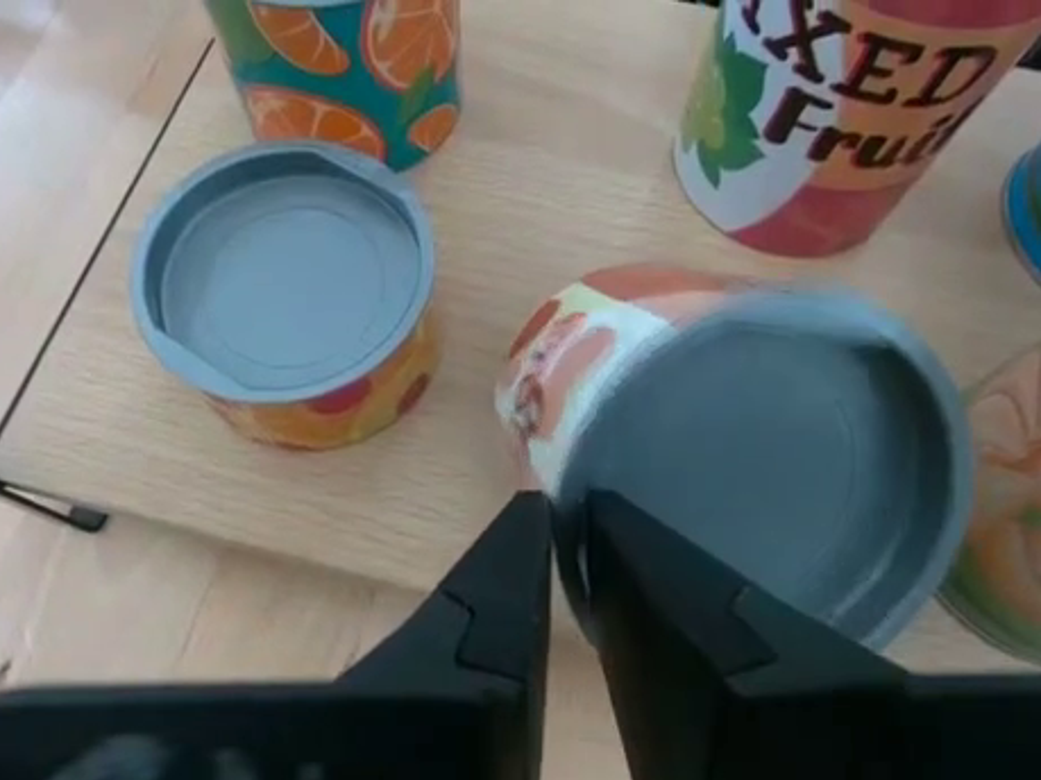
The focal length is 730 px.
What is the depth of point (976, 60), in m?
0.136
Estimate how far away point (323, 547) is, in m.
0.165
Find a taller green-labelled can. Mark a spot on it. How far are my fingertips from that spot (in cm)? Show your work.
Where the fingertips would meet: at (579, 533), depth ≈ 10.9 cm
Taller green-labelled can: at (341, 64), depth ≈ 16.6 cm
Ahead = object depth - fingertip depth = 16.6 - 10.9 = 5.7 cm
Right of the fingertips ≈ -4.9 cm
Down from the fingertips ≈ -9.7 cm
Total distance = √(ahead² + right² + down²) = √(5.7² + (-4.9)² + (-9.7)²) = 12.3 cm
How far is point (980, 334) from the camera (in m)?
0.189
